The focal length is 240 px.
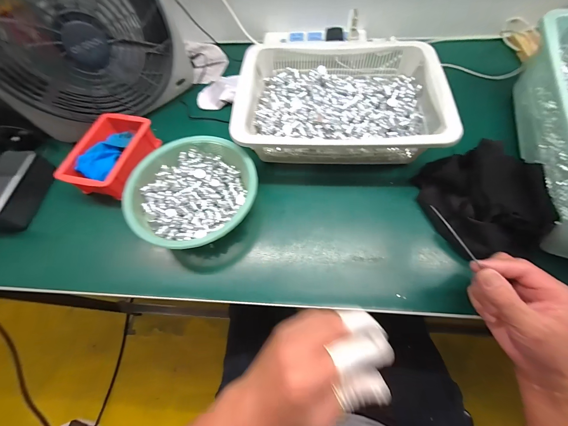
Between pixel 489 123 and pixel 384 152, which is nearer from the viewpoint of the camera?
pixel 384 152

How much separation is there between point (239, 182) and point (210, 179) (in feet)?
0.166

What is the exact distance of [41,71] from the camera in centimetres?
37.7

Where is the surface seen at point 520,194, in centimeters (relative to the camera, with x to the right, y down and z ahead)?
(29.6, -2.3, 29.9)

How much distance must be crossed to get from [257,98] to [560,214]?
473 mm

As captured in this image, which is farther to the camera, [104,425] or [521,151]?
[104,425]

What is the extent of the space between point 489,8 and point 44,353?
7.181 feet

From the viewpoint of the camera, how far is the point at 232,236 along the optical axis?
0.399 metres

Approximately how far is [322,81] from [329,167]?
0.530ft

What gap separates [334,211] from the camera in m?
0.458

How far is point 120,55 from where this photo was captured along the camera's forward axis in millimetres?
417

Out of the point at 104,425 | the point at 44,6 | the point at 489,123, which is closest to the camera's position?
the point at 44,6

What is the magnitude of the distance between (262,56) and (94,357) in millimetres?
1655

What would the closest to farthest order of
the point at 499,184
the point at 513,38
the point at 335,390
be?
the point at 335,390
the point at 499,184
the point at 513,38

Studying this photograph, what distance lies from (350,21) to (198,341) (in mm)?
1298

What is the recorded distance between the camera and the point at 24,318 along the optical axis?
3.628ft

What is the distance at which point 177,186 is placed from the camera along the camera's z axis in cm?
38.7

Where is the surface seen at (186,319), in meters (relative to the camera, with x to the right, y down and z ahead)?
(-0.465, 0.505, 1.130)

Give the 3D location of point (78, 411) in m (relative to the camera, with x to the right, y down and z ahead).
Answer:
(-1.013, 0.980, 1.177)

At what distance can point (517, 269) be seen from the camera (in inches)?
10.00

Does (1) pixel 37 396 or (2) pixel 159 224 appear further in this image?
(1) pixel 37 396

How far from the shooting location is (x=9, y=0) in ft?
1.043

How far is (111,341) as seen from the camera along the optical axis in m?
1.316
